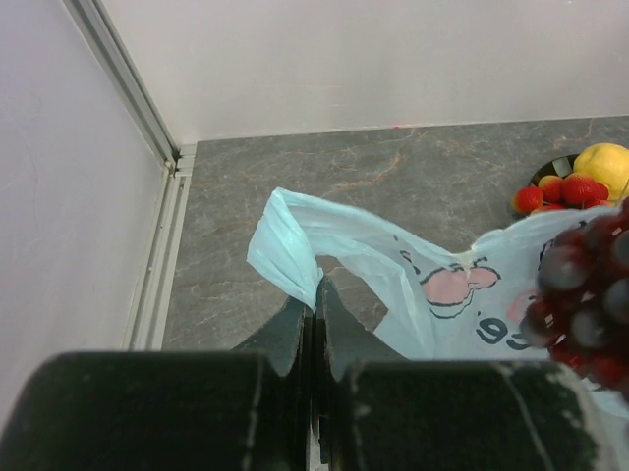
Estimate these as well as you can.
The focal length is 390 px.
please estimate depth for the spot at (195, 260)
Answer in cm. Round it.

55 cm

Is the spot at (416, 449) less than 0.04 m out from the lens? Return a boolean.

true

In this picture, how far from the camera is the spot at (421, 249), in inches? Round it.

7 in

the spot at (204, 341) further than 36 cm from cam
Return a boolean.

true

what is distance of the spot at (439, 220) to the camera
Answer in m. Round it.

0.56 m

